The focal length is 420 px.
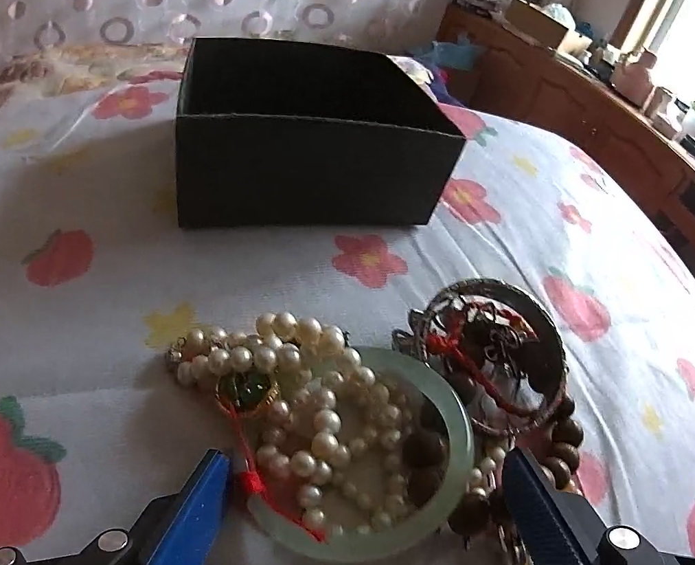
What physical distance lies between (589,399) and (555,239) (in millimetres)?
125

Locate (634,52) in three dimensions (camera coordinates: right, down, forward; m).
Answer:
(1.260, -1.114, 1.387)

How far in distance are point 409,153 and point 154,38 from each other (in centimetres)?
198.4

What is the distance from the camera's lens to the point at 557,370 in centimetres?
14.1

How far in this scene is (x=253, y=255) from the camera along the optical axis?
0.595ft

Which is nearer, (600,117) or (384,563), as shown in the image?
(384,563)

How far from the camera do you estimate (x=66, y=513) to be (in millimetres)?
92

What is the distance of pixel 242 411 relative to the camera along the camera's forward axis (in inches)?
4.65

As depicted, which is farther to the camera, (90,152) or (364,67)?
(364,67)

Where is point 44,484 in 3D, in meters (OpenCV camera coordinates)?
(-0.097, 0.058, 0.096)

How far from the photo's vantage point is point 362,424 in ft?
0.406

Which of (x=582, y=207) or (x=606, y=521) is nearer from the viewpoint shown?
(x=606, y=521)

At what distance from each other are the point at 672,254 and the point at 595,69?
5.269 feet

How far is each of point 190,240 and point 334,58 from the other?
16.1 cm

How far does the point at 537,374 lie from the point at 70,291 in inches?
7.42

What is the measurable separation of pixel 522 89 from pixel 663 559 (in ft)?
6.051

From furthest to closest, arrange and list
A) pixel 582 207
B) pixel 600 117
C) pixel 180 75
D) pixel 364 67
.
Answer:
pixel 600 117, pixel 180 75, pixel 582 207, pixel 364 67

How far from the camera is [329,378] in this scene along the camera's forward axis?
0.126 m

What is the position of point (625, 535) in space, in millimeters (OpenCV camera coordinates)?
(57, 49, 60)

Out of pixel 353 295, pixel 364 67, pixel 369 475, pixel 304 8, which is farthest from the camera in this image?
pixel 304 8

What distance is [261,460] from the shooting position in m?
0.111

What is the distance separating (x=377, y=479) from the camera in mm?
117

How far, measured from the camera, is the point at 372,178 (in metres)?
0.189
